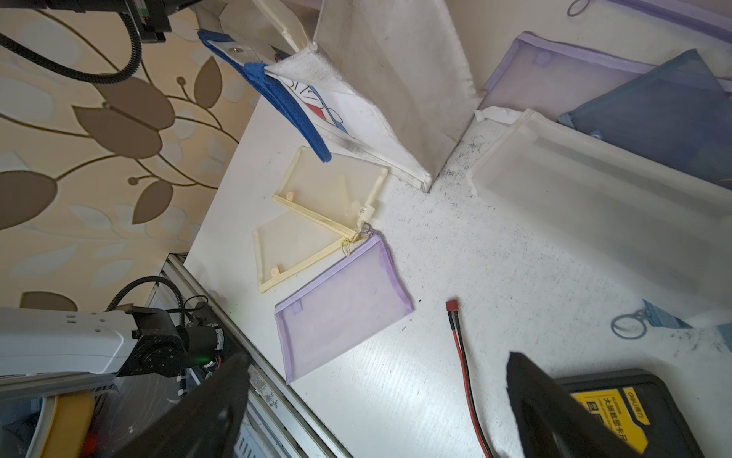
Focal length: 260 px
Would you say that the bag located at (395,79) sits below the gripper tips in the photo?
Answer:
no
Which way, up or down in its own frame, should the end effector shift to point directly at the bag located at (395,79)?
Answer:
up
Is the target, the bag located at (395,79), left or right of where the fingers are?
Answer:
right
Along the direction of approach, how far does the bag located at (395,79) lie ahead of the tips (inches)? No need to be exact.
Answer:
around 9 inches
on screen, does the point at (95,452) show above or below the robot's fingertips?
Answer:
below
